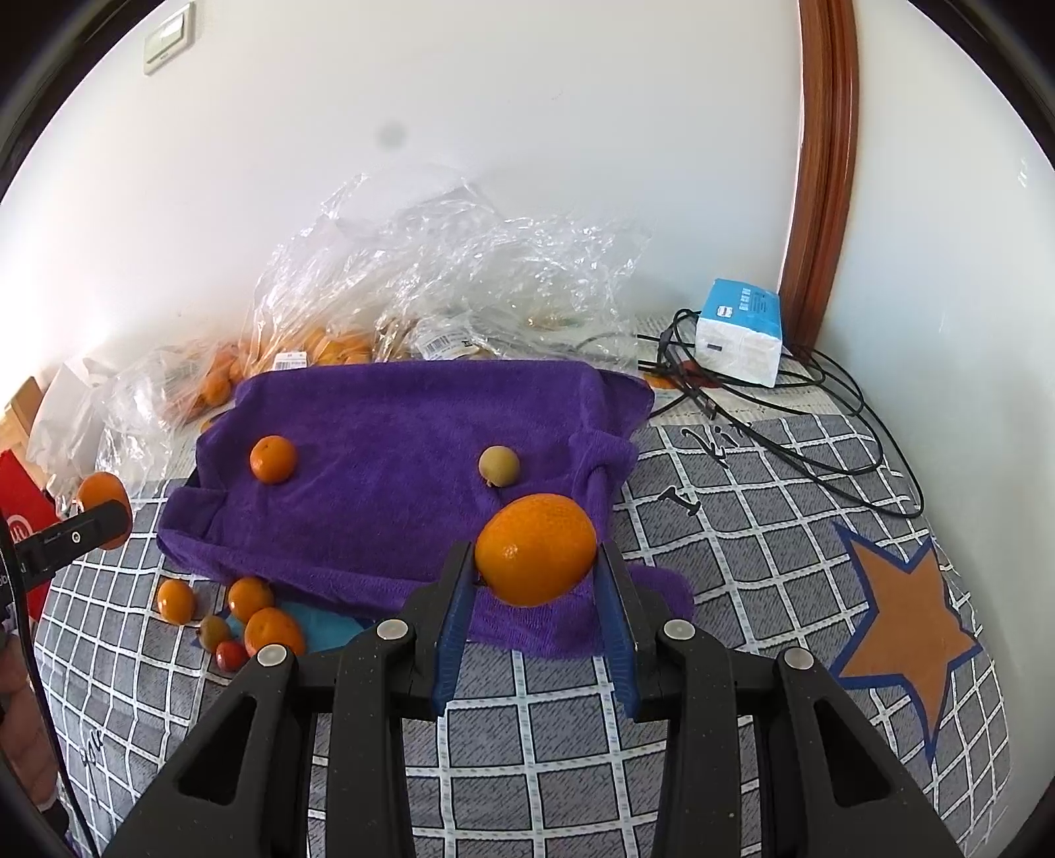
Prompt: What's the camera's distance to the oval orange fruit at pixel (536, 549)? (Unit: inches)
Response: I'd estimate 4.1 inches.

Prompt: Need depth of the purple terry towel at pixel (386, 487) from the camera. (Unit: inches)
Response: Roughly 11.0 inches from the viewpoint.

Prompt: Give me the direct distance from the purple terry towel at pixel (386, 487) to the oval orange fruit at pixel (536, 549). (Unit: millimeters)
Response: 205 millimeters or so.

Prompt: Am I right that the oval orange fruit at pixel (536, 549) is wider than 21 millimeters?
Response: Yep

